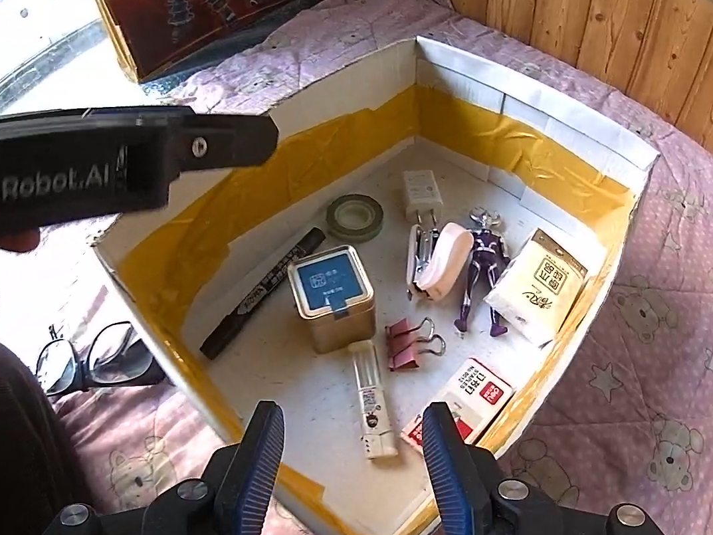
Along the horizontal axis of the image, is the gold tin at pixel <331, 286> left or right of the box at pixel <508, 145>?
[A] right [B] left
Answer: [B]
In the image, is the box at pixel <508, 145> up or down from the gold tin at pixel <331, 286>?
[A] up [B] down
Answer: [A]
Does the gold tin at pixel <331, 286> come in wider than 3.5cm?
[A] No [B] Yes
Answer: [B]
